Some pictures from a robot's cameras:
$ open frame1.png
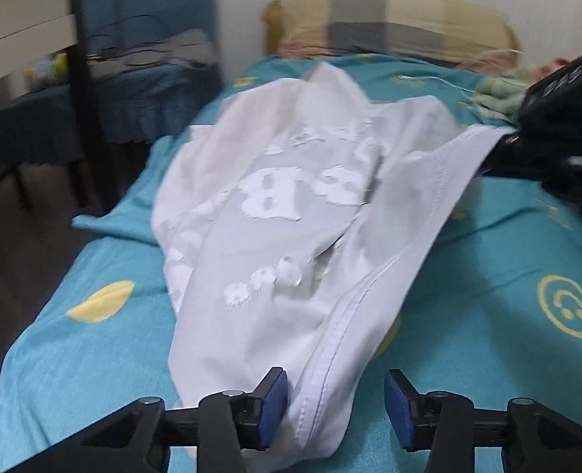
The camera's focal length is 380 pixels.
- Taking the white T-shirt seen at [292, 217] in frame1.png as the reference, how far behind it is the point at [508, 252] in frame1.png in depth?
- Approximately 54 millimetres
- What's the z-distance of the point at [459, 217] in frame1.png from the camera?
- Approximately 362 millimetres
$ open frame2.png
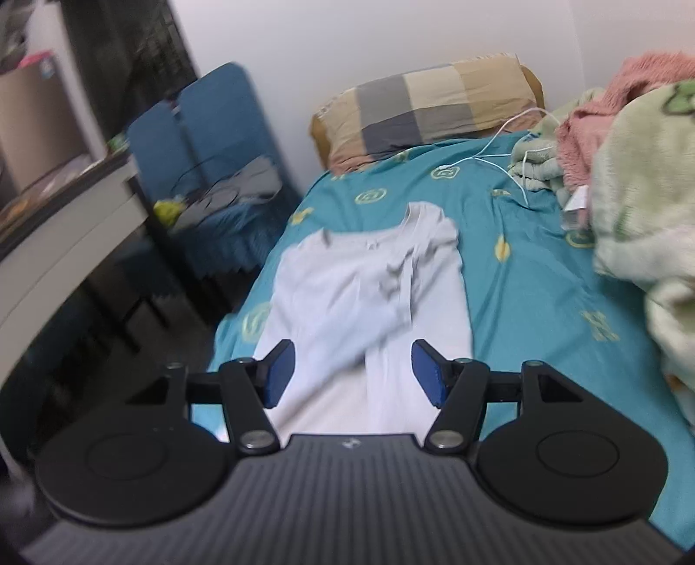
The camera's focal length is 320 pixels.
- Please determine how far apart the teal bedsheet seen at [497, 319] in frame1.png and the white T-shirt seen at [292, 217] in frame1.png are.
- Approximately 174 millimetres
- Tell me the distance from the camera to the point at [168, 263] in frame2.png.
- Approximately 804 millimetres
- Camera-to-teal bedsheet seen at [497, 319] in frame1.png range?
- Approximately 257 millimetres
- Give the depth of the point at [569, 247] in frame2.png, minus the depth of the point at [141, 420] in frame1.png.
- 347 millimetres
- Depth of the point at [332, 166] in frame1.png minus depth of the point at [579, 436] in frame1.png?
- Approximately 256 millimetres
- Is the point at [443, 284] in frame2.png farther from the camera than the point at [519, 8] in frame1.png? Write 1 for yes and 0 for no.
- 0
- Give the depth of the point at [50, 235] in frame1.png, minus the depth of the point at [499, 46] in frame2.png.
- 246 millimetres
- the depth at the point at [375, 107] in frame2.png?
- Approximately 911 millimetres
